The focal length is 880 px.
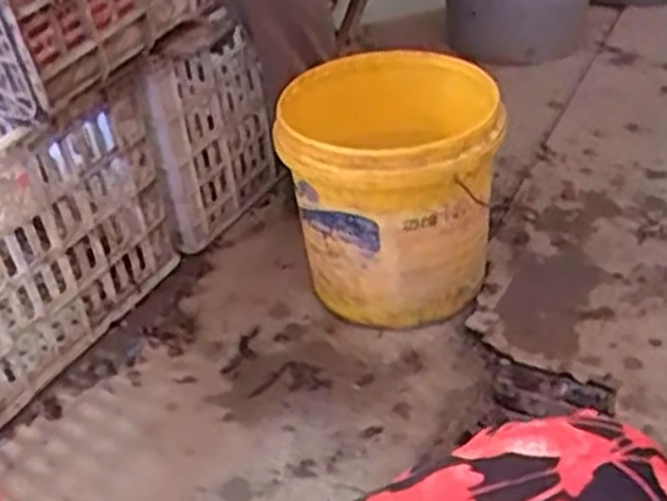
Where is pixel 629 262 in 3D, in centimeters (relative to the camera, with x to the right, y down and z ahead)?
(40.9, 1.7, 120.3)

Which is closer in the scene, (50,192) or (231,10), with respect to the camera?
(50,192)

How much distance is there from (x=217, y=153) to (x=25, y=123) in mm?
391

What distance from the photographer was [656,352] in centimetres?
102.9

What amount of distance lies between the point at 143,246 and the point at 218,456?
0.36 metres

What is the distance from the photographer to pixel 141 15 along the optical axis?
1.06 m

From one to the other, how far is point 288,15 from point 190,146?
0.23 meters

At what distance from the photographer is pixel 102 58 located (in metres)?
0.99

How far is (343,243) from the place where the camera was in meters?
1.06

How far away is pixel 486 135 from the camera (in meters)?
1.01

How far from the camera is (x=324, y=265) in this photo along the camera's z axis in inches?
44.29

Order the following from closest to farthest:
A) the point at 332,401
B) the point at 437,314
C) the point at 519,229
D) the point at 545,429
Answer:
the point at 545,429 → the point at 332,401 → the point at 437,314 → the point at 519,229

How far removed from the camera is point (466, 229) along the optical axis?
3.502 feet

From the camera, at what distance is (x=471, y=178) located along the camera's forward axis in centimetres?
103.8

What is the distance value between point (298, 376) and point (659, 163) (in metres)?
0.73

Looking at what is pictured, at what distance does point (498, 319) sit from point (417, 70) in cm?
33.5

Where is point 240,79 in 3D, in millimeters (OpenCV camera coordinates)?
(-149, -275, 1435)

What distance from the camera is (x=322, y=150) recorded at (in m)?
0.98

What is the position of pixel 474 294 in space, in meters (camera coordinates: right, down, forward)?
(0.189, 0.059, 1.174)

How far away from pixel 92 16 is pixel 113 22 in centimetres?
3.5

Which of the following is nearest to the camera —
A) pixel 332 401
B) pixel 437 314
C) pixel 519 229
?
pixel 332 401

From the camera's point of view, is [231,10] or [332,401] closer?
[332,401]
